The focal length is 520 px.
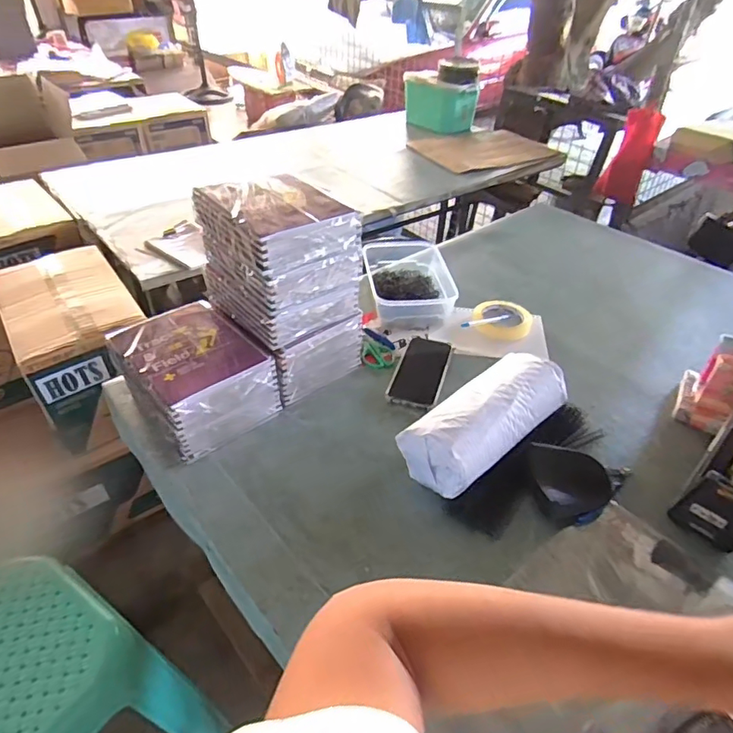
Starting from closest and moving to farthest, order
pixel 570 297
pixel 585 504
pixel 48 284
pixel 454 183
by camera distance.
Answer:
pixel 585 504
pixel 570 297
pixel 48 284
pixel 454 183

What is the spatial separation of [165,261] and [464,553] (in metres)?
1.145

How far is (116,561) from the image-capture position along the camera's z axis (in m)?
1.373

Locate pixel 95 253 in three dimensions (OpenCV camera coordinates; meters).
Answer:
(-0.745, -0.312, 1.417)

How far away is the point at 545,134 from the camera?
2.592 meters

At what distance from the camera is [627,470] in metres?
0.711

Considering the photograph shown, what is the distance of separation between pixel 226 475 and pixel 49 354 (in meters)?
0.683

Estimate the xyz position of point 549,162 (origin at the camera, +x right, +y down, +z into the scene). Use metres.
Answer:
(0.775, -0.861, 2.180)

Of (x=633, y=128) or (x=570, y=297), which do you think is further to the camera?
(x=633, y=128)

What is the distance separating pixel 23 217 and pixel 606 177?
91.42 inches

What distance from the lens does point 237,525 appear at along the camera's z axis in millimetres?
640

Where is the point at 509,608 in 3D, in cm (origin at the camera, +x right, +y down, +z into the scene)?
(7.6, 12.8, 27.3)

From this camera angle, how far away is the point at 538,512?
655mm

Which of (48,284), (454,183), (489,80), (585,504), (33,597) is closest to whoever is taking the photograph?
(585,504)

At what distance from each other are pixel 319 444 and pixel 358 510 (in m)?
0.118

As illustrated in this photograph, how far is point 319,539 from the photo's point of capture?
24.42 inches

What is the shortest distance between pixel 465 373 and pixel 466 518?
283mm

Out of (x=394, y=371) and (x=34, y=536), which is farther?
(x=34, y=536)

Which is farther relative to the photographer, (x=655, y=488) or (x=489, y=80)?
(x=489, y=80)

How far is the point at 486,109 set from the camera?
2.605m

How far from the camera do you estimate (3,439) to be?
4.336 ft

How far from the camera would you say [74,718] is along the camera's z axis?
73.0cm

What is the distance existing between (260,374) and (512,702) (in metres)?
0.533
